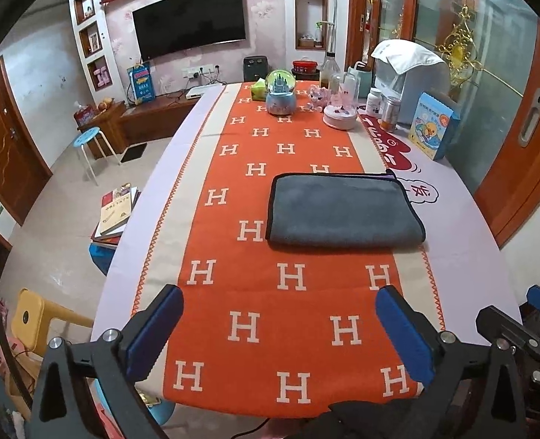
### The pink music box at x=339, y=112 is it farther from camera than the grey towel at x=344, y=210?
Yes

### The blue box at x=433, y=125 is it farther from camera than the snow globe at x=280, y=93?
No

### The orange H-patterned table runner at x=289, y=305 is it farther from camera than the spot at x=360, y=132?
No

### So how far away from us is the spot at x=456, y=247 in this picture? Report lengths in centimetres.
36.5 cm

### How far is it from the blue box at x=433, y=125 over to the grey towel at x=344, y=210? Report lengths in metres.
0.419 m

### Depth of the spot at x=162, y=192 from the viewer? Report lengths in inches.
19.8 in

